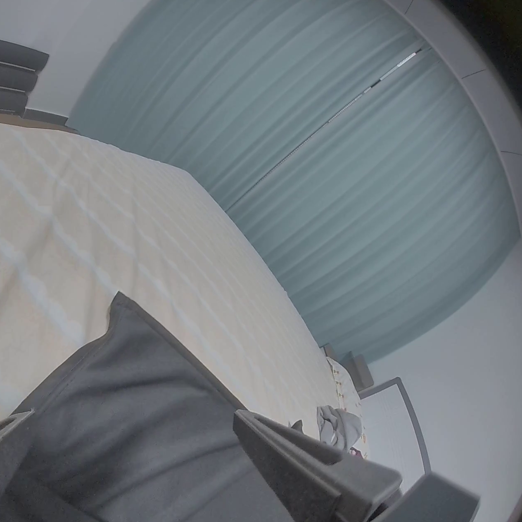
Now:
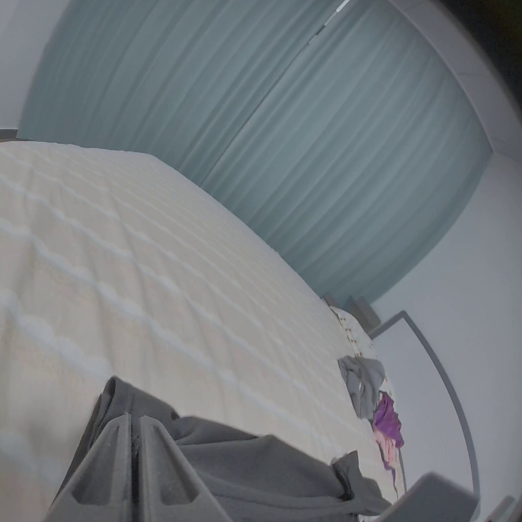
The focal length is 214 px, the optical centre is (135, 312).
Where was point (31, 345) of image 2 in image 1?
[26, 298]
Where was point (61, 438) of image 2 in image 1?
[26, 374]
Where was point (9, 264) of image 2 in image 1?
[27, 233]
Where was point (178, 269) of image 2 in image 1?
[174, 277]
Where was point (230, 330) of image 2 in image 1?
[208, 342]
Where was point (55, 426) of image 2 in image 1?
[25, 363]
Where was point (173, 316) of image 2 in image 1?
[155, 312]
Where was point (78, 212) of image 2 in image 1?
[98, 206]
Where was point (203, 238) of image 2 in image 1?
[210, 257]
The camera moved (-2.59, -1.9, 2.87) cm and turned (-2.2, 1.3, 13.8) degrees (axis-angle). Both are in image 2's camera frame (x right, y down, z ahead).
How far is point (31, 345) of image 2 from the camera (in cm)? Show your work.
In image 1: (26, 298)
Lens distortion: too large to triangulate
Depth ~ 14.2 cm
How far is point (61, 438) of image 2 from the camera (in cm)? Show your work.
In image 1: (26, 374)
Lens distortion: too large to triangulate
Depth ~ 11.7 cm
